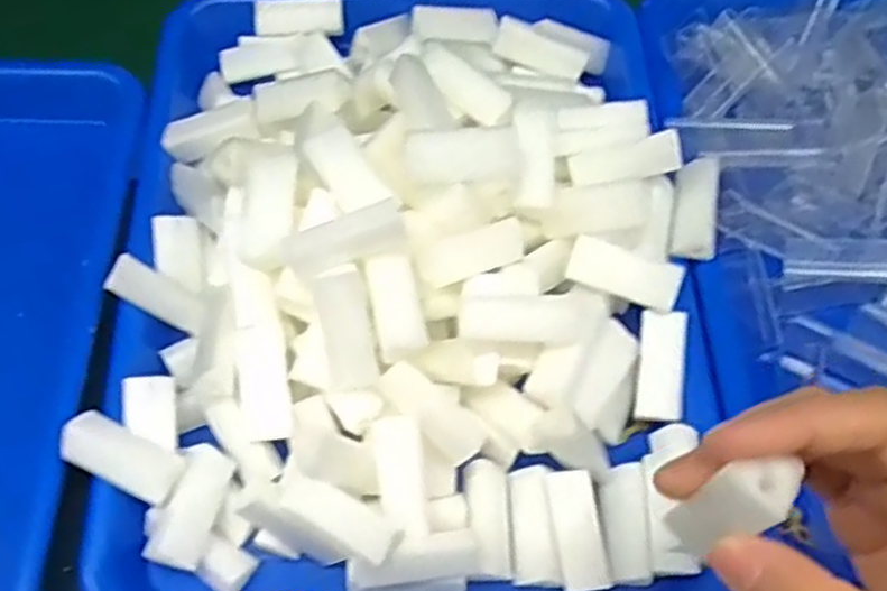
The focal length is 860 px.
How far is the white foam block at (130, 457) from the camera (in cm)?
33.5
